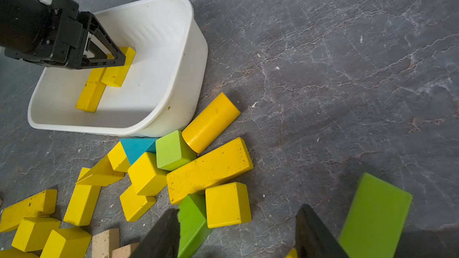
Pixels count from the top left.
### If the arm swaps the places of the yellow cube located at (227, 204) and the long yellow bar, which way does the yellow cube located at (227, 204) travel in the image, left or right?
Left.

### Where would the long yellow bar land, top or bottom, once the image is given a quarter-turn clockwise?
Top.

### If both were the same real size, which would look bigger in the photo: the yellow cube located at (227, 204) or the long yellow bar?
The yellow cube.

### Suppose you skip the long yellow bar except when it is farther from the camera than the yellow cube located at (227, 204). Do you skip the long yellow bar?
No.

